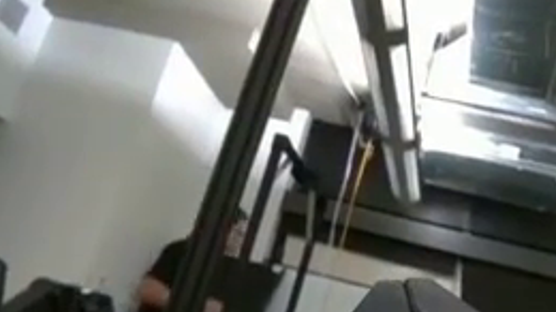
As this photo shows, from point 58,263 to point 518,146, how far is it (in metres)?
2.578

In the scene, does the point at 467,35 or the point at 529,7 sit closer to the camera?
the point at 529,7

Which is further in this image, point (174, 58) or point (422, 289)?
point (174, 58)

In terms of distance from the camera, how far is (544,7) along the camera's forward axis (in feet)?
8.584

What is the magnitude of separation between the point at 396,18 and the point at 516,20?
0.485m

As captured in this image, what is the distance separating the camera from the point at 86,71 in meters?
4.368

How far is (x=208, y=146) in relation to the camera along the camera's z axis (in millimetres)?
4727

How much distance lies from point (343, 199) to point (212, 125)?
1026mm

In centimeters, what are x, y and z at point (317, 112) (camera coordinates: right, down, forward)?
(27.9, -29.2, 470.8)

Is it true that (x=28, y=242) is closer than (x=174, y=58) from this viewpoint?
Yes

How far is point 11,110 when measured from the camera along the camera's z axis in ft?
14.281

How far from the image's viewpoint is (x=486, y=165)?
13.344ft

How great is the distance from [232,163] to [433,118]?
314.1cm

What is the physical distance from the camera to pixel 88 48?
444.5 cm

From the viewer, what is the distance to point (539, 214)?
4.214m

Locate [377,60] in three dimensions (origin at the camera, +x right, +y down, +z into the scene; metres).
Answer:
(0.451, -0.423, 3.104)

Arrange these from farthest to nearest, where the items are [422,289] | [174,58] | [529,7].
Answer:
[174,58] → [529,7] → [422,289]

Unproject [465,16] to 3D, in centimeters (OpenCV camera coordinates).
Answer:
(81.6, -60.6, 297.7)

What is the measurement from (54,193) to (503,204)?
2.692m

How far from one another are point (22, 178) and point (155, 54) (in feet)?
3.445

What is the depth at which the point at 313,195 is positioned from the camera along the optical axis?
4.018 meters

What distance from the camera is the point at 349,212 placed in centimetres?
445.3

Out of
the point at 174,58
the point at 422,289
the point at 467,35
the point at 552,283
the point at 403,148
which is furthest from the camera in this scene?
the point at 174,58
